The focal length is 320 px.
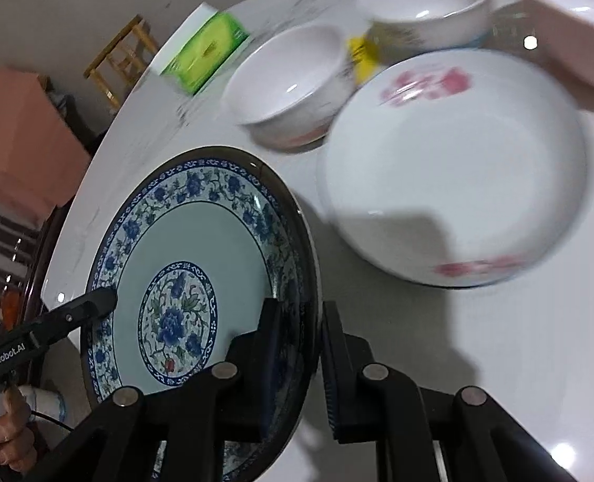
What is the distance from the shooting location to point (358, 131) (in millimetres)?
215

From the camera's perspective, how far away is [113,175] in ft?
1.593

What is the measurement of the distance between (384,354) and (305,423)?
6.6cm

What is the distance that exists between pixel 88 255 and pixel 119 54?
51.46 inches

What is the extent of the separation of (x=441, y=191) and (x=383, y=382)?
0.146m

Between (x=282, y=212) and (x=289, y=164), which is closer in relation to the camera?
(x=282, y=212)

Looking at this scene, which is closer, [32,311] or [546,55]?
[546,55]

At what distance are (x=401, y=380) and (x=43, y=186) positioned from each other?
225.1cm

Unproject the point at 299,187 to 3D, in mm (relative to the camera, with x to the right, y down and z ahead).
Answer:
(2, -42, 250)

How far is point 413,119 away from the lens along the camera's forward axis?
21.1 cm

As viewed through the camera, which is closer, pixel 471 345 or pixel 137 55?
pixel 471 345

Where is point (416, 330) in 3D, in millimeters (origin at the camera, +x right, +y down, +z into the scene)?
(66, 50, 166)

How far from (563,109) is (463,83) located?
7.9cm

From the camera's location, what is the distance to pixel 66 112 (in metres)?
1.788

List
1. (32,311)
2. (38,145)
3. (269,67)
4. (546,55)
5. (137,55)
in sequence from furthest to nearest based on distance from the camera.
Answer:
(32,311)
(38,145)
(137,55)
(269,67)
(546,55)

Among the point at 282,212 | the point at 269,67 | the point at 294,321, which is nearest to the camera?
the point at 294,321

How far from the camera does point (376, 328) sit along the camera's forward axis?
17.9 cm

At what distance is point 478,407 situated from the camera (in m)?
0.063

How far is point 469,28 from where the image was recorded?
0.541 ft

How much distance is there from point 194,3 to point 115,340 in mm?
1382

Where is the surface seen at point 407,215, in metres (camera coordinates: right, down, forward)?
(0.069, -0.016, 0.194)

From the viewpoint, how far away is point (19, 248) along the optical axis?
1.862m

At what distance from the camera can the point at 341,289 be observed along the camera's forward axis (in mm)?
199
